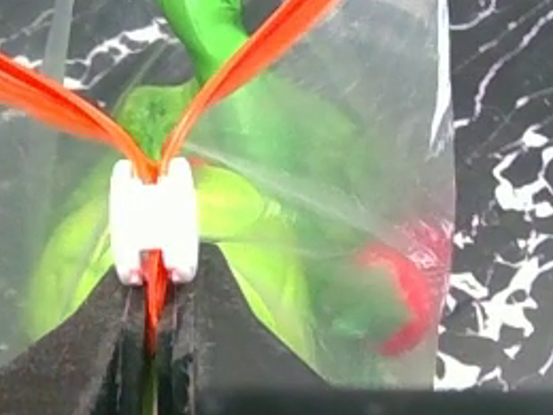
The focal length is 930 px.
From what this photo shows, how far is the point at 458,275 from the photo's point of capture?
0.387 meters

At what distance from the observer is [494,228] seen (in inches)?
15.50

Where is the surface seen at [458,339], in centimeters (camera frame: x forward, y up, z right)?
(37.5, -5.2, 7.1)

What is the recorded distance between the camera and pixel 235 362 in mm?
94

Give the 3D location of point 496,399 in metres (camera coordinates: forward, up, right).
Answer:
(0.034, -0.007, 0.008)

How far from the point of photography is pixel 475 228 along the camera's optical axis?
1.294ft

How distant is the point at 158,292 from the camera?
4.70 inches

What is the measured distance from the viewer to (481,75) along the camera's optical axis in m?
0.427

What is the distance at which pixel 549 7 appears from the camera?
0.439m

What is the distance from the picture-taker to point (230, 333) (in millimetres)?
104

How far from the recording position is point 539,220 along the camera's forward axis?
1.291 feet
